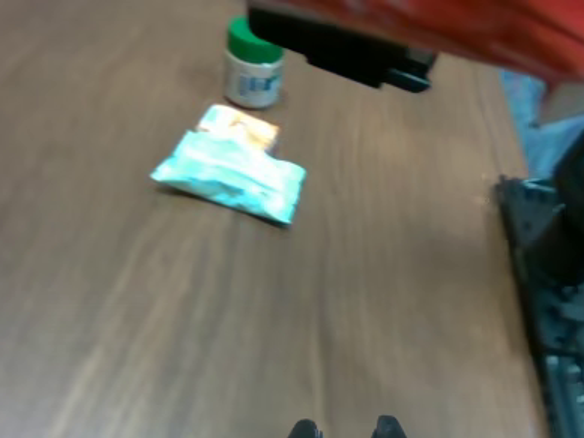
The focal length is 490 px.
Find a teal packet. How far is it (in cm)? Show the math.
Pixel: (221, 170)
Edge pixels: (173, 153), (298, 195)
Size in the image = √((298 − 173)² + (195 − 153)²) = 132 px
True size ≈ 12.6 cm
Depth = focal length × true size ÷ size in the image = 490 × 12.6 ÷ 132 = 46.8 cm
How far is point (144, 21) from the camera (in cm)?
65.5
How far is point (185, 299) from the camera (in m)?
0.399
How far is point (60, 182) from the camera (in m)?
0.447
